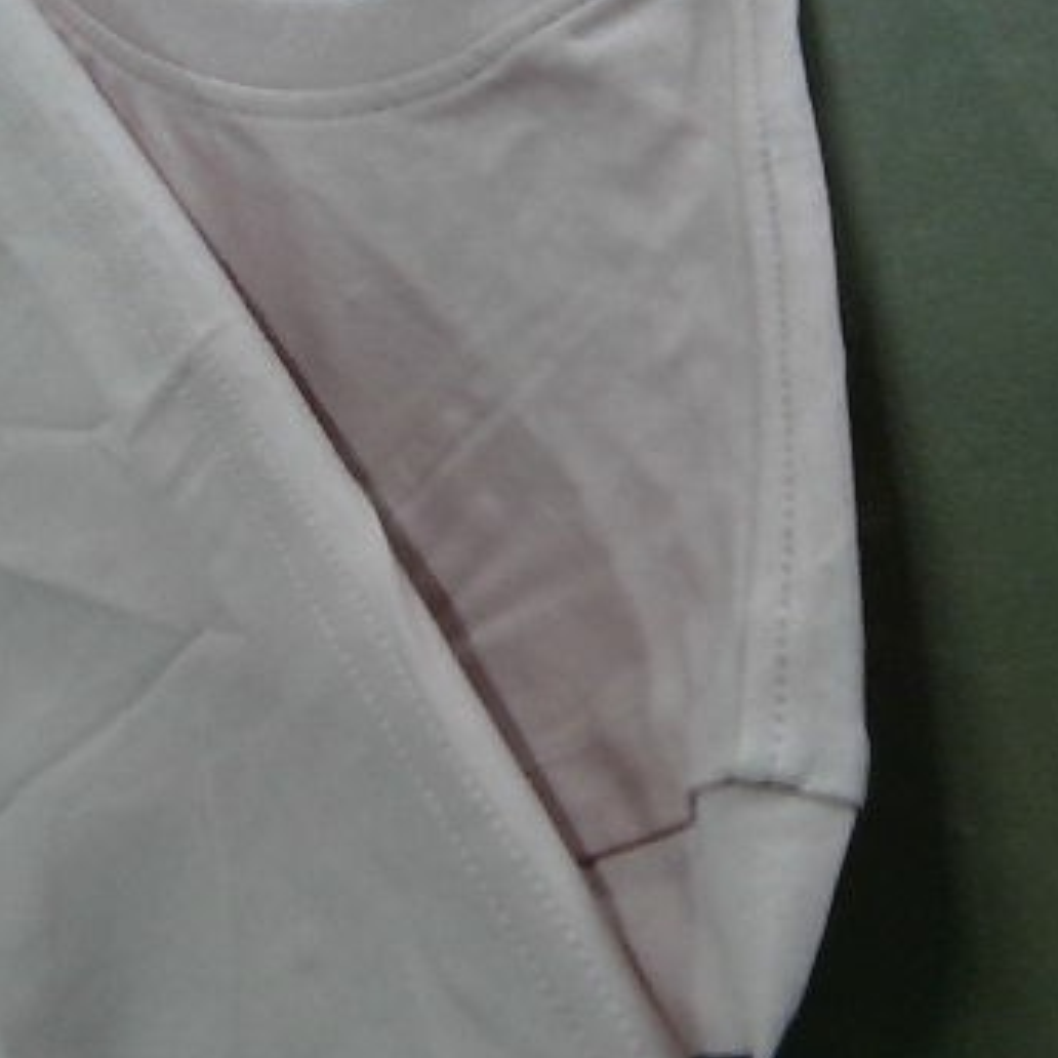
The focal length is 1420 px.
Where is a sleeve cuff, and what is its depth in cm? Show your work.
Location: (773, 871)
Endpoints: (694, 907), (819, 941)
Span in pixels = sqrt((819 - 694)^2 + (941 - 907)^2) = 130 px
True span ≈ 1.7 cm
Depth = focal length * true span / span in pixels = 1420 * 1.7 / 130 = 18.6 cm
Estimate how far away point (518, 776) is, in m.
0.21
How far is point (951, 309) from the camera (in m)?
0.20
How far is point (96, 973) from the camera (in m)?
0.24
